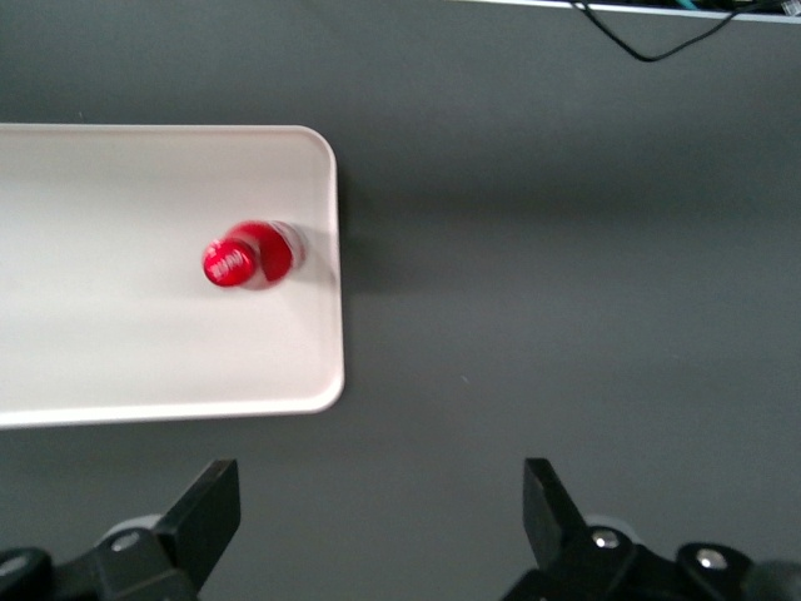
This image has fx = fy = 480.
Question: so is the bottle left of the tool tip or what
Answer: yes

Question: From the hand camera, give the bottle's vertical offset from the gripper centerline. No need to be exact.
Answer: up by 64 millimetres

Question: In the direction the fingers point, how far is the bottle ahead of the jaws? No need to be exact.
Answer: 159 millimetres

